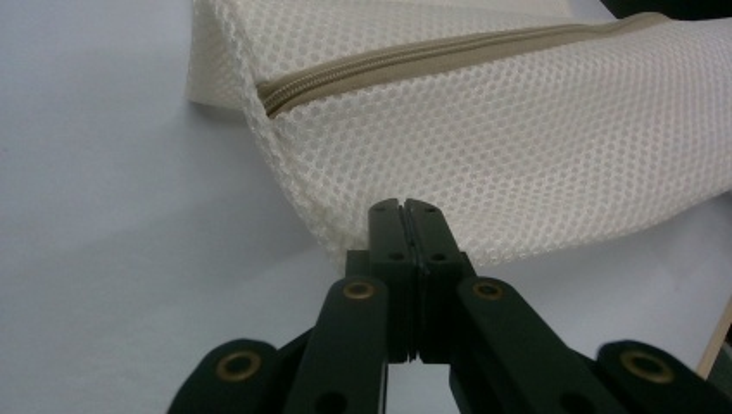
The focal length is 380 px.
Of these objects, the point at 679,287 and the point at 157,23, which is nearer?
the point at 157,23

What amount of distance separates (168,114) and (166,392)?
0.12 metres

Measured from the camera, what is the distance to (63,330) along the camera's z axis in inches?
4.77

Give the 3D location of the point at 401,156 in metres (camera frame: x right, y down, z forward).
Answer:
(0.013, -0.019, 0.139)

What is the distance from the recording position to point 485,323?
0.06 m

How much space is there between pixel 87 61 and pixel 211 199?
0.08 m

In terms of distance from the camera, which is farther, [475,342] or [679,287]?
[679,287]

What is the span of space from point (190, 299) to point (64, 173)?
0.222 feet

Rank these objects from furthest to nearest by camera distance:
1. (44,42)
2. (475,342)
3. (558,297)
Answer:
1. (558,297)
2. (44,42)
3. (475,342)

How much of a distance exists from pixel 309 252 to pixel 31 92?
128mm

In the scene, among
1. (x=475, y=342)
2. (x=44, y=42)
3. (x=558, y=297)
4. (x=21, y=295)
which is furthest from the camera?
(x=558, y=297)

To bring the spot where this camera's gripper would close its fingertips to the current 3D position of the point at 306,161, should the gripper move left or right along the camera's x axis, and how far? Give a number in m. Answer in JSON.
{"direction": "left", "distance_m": 0.029}

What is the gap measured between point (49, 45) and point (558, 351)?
0.21 m

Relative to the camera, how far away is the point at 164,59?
179 mm

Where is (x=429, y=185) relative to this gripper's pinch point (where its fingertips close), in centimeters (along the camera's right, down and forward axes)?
(1.5, -1.6, 3.3)

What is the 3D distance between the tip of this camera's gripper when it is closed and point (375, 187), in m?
0.03

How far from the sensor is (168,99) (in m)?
0.17

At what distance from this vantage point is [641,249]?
27.7 centimetres

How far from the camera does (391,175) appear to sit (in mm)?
138

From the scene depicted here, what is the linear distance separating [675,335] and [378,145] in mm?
258

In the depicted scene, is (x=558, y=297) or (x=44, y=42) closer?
(x=44, y=42)

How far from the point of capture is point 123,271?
0.14 m

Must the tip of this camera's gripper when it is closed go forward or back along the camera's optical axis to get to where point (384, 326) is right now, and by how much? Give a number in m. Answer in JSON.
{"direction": "back", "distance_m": 0.052}

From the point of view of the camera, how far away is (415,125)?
142mm

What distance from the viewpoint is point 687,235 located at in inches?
12.37

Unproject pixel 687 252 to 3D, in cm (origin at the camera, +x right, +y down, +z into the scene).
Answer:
(26.2, 3.7, 30.3)

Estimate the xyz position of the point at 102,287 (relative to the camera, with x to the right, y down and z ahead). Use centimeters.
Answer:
(-9.3, 2.8, 13.1)
